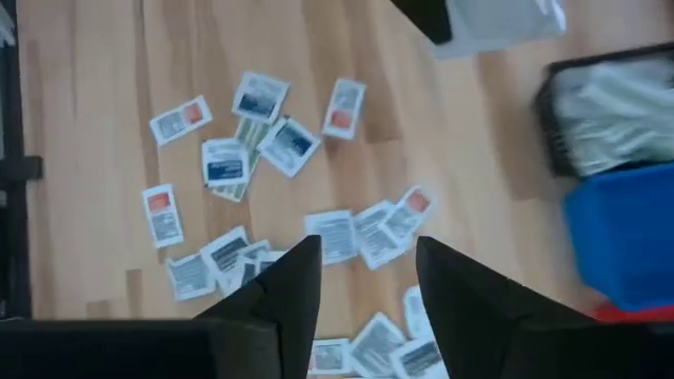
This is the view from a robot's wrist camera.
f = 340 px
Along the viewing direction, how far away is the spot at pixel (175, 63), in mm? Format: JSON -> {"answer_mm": 370}
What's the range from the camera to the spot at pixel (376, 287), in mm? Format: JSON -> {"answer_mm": 338}
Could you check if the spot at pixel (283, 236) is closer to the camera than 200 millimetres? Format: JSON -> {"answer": false}
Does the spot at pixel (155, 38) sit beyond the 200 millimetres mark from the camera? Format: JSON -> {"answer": true}
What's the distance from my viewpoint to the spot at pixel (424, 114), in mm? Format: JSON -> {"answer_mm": 358}
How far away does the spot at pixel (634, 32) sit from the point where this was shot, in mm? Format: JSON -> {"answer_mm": 362}
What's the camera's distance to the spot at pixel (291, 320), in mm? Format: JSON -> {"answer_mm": 67}
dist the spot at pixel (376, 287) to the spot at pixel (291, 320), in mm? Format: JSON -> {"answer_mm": 284}
